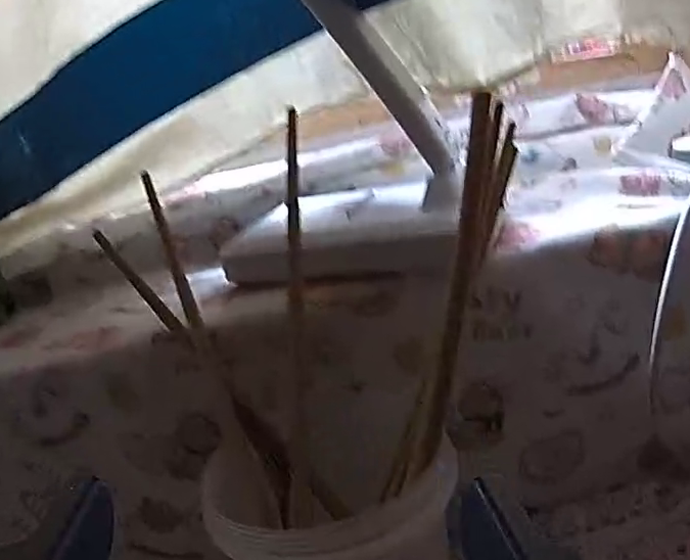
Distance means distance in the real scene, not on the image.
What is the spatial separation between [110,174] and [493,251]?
0.232m

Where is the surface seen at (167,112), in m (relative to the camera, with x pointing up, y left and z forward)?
(0.100, 0.103, 0.351)

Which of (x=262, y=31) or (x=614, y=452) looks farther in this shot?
(x=262, y=31)

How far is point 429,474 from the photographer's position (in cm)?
20.5

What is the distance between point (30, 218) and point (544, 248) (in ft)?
1.011

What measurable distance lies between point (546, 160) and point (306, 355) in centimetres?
18.9

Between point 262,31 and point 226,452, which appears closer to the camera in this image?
point 226,452

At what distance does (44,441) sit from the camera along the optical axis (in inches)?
11.13

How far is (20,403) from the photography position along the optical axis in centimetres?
27.5

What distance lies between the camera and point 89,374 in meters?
0.272

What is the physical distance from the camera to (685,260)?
10.38 inches

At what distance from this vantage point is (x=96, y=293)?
359 mm

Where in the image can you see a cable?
[682,230]

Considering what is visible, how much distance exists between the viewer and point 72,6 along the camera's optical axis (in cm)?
32.5

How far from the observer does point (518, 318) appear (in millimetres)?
267

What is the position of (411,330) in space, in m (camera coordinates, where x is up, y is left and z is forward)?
(-0.022, -0.029, 0.269)

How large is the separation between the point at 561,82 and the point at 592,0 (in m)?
0.121

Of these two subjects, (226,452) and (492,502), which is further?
(226,452)
